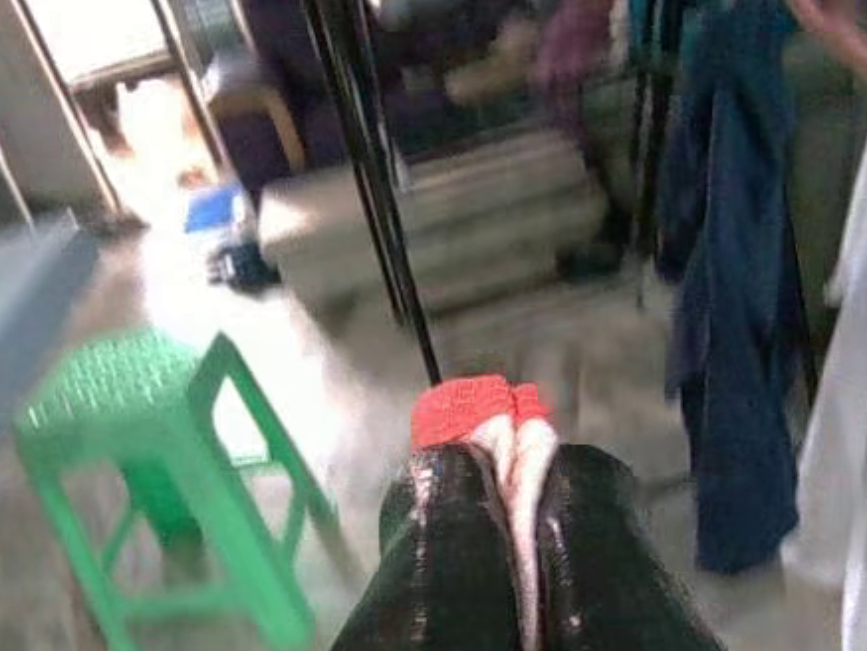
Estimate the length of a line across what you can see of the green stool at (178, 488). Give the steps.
True span ≈ 40.0 cm
Edges: (109, 337), (234, 609)
Apparent span = √((234 - 109)² + (609 - 337)²) = 299 px
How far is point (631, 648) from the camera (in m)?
0.06
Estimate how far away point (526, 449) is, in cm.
9.0
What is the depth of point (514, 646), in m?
0.06
